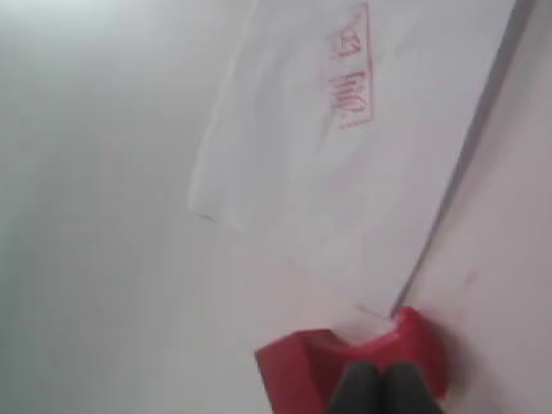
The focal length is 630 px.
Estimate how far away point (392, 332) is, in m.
0.198
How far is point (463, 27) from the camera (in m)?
0.199
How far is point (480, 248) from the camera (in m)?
0.191
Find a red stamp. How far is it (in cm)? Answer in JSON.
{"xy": [303, 375], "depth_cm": 18.2}
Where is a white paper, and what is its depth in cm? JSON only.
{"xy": [346, 132], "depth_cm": 21.6}
